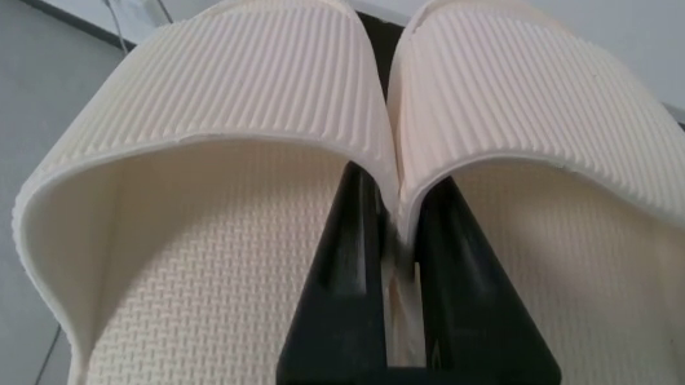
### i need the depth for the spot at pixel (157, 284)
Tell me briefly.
19.5 centimetres or so.

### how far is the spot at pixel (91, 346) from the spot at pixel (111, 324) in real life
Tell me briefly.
roughly 1.1 centimetres

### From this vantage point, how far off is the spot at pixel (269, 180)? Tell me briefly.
21.3 centimetres, roughly.

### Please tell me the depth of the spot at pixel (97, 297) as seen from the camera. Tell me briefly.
About 20.1 centimetres.

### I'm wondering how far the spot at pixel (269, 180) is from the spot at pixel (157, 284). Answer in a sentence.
I get 7.0 centimetres.

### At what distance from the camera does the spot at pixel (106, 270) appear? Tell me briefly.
20.8 centimetres from the camera.

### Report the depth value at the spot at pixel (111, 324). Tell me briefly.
Roughly 19.1 centimetres.

